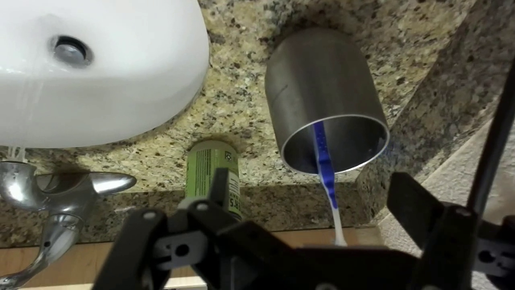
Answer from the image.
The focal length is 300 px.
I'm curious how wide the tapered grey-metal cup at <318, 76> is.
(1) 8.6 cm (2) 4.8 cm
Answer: (1) 8.6 cm
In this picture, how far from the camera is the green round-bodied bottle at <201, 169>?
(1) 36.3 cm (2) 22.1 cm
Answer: (1) 36.3 cm
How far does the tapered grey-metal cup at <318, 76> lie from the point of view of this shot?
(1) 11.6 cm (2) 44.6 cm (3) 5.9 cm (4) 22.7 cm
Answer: (4) 22.7 cm
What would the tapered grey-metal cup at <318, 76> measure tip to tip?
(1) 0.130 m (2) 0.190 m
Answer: (1) 0.130 m
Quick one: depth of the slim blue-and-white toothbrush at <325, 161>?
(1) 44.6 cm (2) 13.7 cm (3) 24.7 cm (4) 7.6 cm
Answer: (3) 24.7 cm
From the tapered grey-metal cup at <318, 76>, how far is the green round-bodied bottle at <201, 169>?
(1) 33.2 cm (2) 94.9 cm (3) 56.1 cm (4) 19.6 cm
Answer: (4) 19.6 cm
